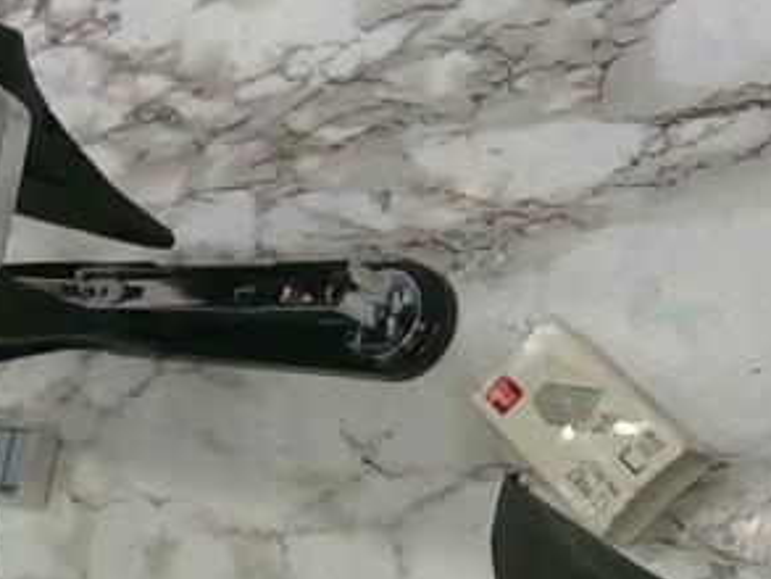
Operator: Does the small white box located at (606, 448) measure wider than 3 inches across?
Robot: No.
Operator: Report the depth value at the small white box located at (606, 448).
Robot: Around 25.0 centimeters.
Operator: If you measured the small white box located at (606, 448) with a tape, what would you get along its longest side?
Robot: Around 5.5 centimeters.
